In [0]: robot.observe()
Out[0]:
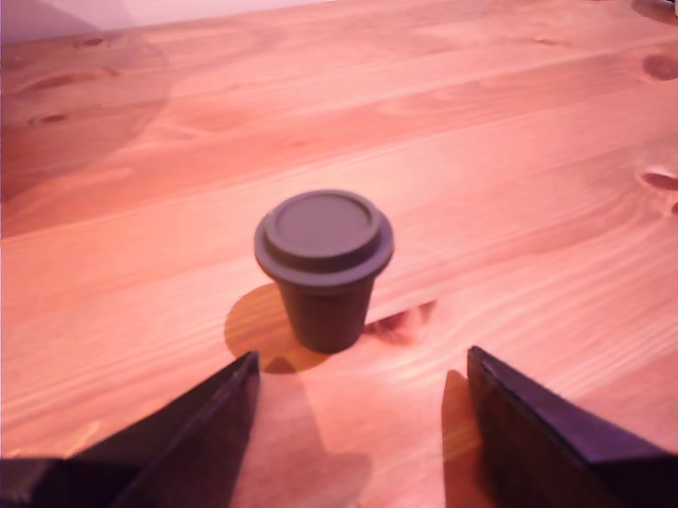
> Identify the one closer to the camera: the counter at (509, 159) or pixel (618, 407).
Pixel (618, 407)
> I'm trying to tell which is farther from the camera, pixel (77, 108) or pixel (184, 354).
Pixel (77, 108)
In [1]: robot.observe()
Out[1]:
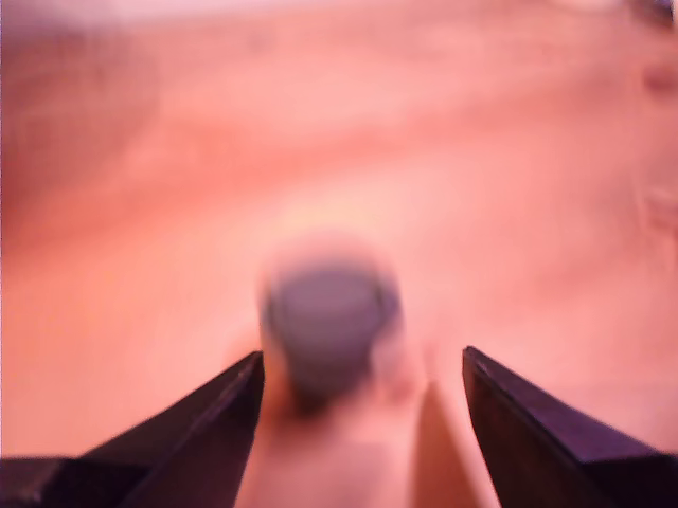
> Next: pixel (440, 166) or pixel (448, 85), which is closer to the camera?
Pixel (440, 166)
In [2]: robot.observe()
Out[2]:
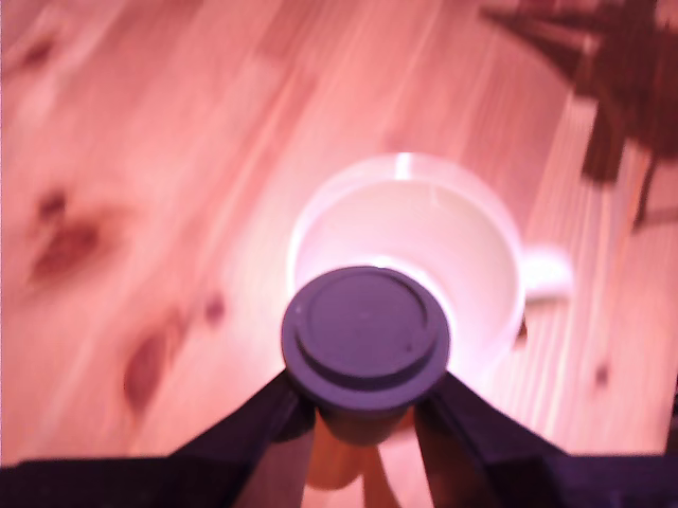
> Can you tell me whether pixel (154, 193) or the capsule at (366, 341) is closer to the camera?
The capsule at (366, 341)
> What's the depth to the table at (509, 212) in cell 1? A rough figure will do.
21 cm
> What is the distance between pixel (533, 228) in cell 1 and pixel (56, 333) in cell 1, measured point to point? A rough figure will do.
19 cm
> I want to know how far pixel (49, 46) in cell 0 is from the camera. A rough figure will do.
34 cm
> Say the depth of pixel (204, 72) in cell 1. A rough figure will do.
32 cm
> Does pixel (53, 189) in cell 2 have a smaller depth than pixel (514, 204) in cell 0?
No
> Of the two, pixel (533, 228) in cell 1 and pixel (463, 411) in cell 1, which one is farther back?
Pixel (533, 228) in cell 1
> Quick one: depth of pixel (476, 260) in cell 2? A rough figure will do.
19 cm
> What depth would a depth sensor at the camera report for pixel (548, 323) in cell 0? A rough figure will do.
15 cm
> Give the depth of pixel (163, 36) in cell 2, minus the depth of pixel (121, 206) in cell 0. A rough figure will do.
11 cm
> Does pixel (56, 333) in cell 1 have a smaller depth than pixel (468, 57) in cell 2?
Yes
